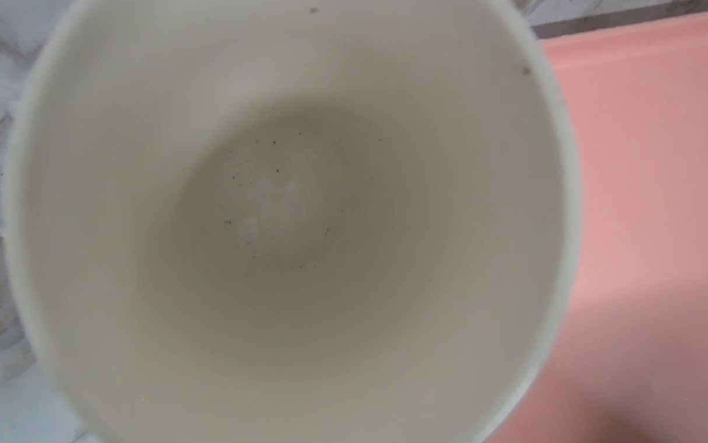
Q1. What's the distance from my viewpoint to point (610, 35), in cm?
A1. 17.4 cm

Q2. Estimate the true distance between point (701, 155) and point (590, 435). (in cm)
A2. 11.7 cm

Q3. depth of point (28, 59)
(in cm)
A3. 14.4 cm

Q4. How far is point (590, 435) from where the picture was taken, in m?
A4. 0.190 m

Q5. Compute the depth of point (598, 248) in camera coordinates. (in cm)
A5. 18.7 cm

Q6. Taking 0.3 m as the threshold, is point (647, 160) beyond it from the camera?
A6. no

